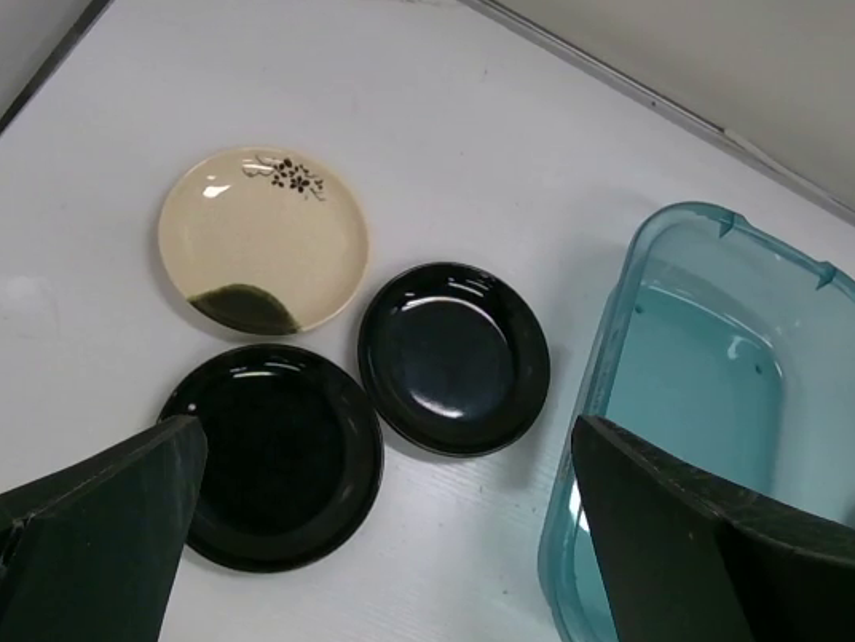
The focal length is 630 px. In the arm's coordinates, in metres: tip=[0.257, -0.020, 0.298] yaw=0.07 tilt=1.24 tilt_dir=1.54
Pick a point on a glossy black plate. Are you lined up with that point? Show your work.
Glossy black plate: at (289, 424)
Where the gripper would land if it went straight down: (286, 522)
Gap right in the picture ≈ -0.002 m
Gap up in the picture ≈ 0.064 m
Picture right, in the arm's axes = (cos(yaw), sin(yaw)) = (cos(0.07), sin(0.07)) = (0.998, 0.070)
Picture up, in the arm's axes = (-sin(yaw), cos(yaw)) = (-0.070, 0.998)
Move = gap right × picture right + gap up × picture up = -0.002 × (0.998, 0.070) + 0.064 × (-0.070, 0.998) = (-0.006, 0.064) m
Target = tip + move = (0.257, -0.020) + (-0.006, 0.064) = (0.251, 0.044) m
Length of the move = √((-0.006)² + 0.064²) = 0.064 m
Lined up (within 0.02 m)? 0.064 ≥ 0.02, so no
